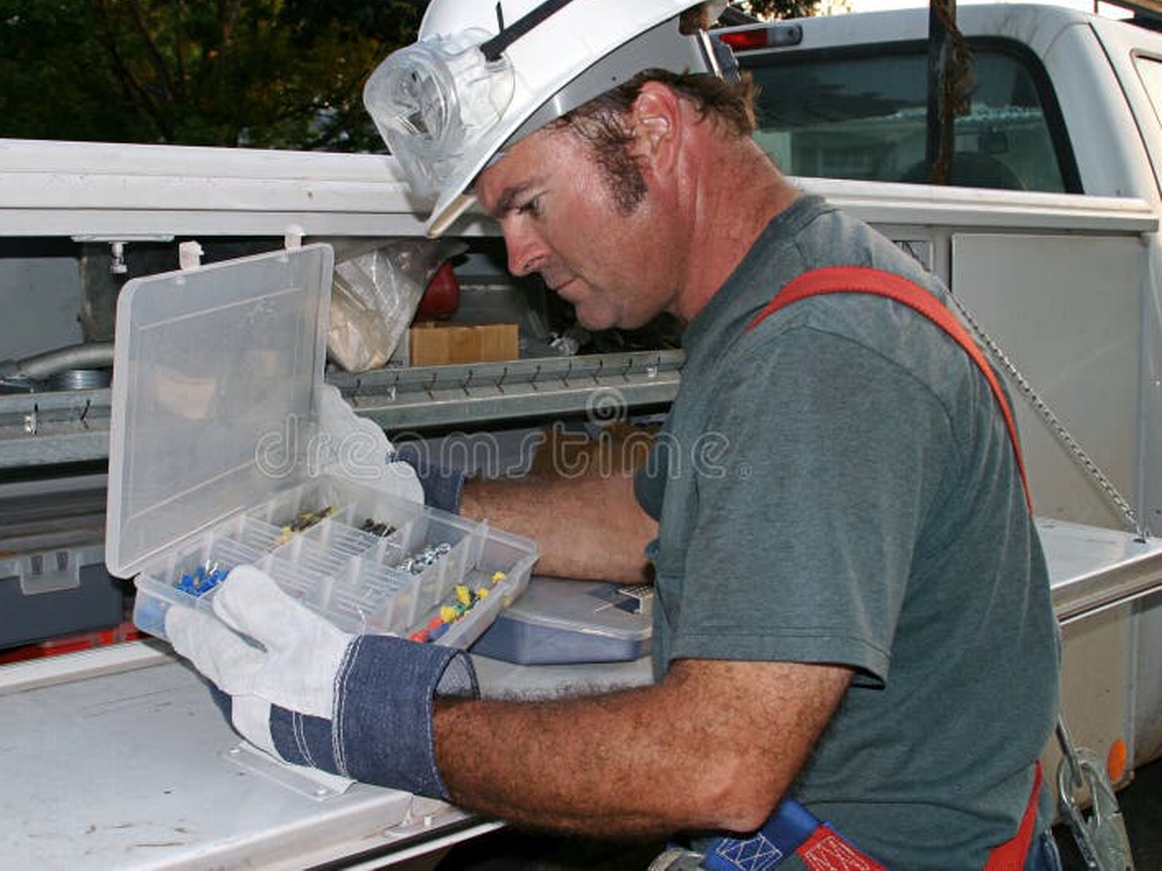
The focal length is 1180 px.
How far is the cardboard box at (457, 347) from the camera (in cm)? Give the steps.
Endpoints: (408, 345), (519, 344)
Actual size ~ 18.6 cm
Apparent size = sqrt((519 - 408)**2 + (345 - 344)**2) = 111 px
Distance from the camera = focal length * actual size / apparent size = 1180 * 18.6 / 111 = 197.7 cm
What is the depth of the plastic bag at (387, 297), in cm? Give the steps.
Endpoints: (333, 246), (463, 246)
Actual size ~ 21.2 cm
Apparent size = 463 - 333 = 130 px
Distance from the camera = focal length * actual size / apparent size = 1180 * 21.2 / 130 = 192.4 cm
